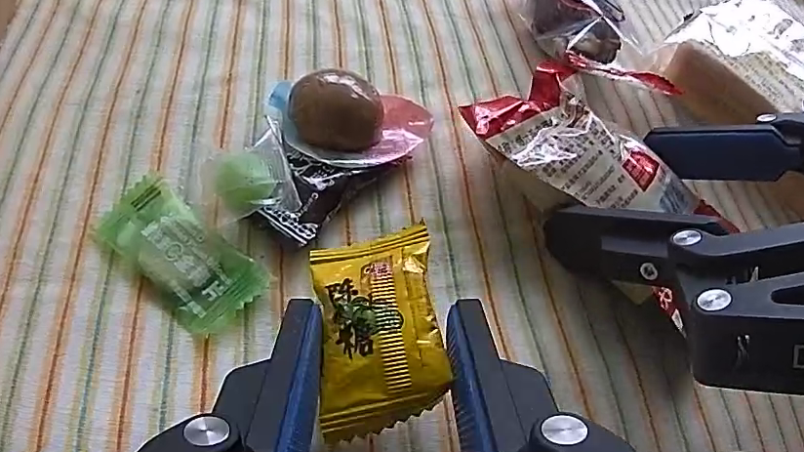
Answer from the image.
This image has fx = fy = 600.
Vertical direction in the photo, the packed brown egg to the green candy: down.
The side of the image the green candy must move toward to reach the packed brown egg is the right.
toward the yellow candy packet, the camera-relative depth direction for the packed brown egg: closer
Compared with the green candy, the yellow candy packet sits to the right in the photo.
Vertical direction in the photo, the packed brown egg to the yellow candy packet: down.
